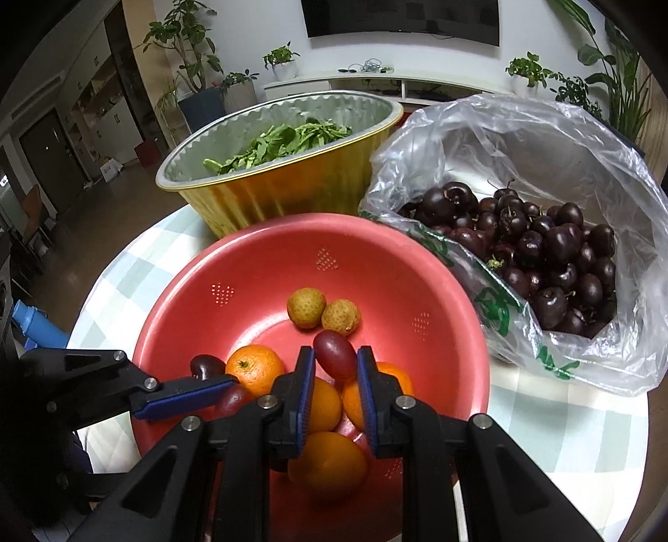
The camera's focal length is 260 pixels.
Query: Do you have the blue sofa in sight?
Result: no
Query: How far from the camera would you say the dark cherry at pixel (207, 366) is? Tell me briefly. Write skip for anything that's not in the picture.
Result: In camera coordinates, the dark cherry at pixel (207, 366) has a depth of 5.6 inches.
